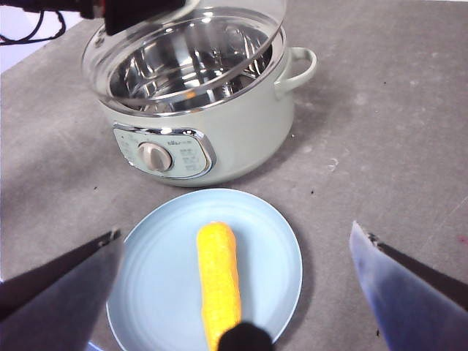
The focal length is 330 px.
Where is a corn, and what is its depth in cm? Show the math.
Pixel: (221, 310)
Edge pixels: (202, 287), (237, 285)
Span in the image = sqrt((237 - 202)**2 + (287 - 285)**2) = 35 px
Actual span ~ 3.4 cm
Distance from the camera = focal length * actual span / span in the image = 330 * 3.4 / 35 = 32.1 cm
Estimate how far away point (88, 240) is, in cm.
41.4
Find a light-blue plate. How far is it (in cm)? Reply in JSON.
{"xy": [155, 300], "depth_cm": 34.3}
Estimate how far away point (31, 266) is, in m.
0.402
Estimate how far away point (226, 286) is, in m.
0.311
